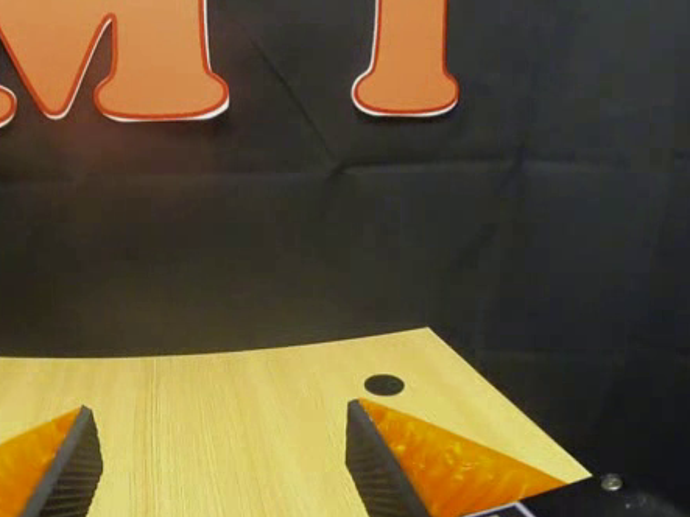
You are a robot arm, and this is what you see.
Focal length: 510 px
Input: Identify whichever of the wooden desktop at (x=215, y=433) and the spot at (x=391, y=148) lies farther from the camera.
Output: the spot at (x=391, y=148)
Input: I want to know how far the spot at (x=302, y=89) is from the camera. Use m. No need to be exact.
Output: about 0.57 m
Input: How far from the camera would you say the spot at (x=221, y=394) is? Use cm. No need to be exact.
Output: about 62 cm
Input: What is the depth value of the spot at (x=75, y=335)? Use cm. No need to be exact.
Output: about 61 cm
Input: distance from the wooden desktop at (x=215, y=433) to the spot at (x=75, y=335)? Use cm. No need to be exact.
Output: about 26 cm
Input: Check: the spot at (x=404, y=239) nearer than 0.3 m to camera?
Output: no
